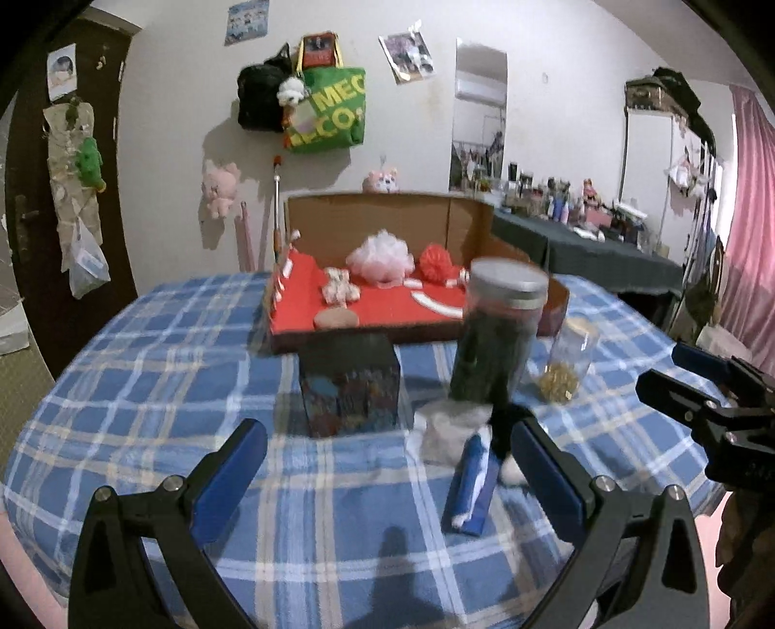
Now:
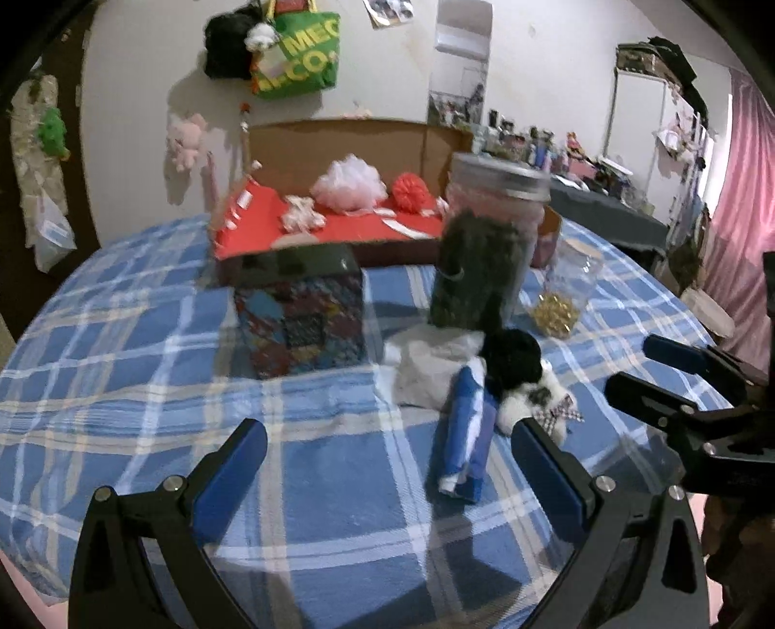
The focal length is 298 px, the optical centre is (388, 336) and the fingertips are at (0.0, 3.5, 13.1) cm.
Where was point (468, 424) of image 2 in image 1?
[475, 478]
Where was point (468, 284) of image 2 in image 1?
[480, 369]
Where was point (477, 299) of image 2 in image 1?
[488, 378]
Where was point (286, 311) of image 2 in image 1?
[340, 392]
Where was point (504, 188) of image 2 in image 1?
[508, 300]
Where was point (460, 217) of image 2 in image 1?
[475, 317]
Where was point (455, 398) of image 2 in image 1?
[467, 458]
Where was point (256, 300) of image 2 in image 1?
[318, 383]
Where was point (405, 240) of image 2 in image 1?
[431, 322]
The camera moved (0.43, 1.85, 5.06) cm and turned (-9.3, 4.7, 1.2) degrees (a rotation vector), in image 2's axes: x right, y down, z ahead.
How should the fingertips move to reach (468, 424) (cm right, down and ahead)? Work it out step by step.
In image 1: (475, 478)
Lens distortion: too large to triangulate
Depth by eye: about 13.8 cm
Right of the camera: about 3.9 cm
Down from the camera: about 4.3 cm
Offset = (right, down, depth) - fingertips = (3.9, 4.3, 13.8) - (0.0, 3.5, 13.1) = (3.9, 0.8, 0.7) cm
Would closing now pinch that exact spot? maybe
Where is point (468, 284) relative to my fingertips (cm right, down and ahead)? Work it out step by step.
In image 1: (480, 369)
Lens distortion: too large to triangulate
Depth by eye: about 16.0 cm
Right of the camera: about 4.5 cm
Down from the camera: about -2.9 cm
Offset = (right, down, depth) - fingertips = (4.5, -2.9, 16.0) - (0.0, 3.5, 13.1) = (4.5, -6.4, 2.9) cm
Would closing now pinch that exact spot? no
